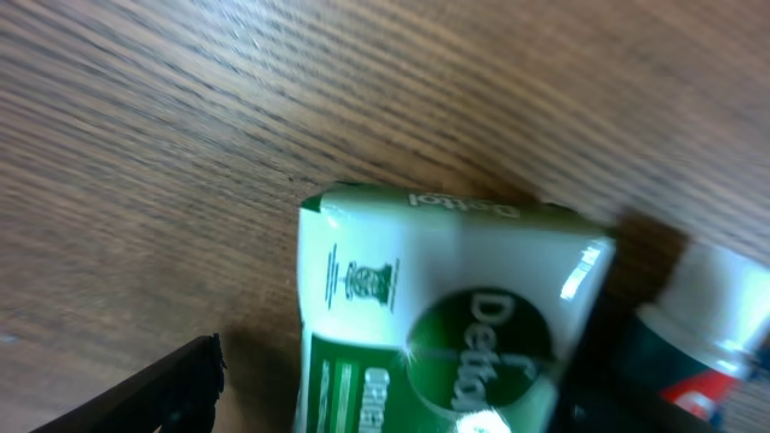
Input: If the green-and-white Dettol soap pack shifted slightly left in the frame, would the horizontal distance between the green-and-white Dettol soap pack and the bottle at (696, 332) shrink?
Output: No
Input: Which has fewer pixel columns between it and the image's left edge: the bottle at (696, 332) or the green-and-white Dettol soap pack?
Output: The green-and-white Dettol soap pack
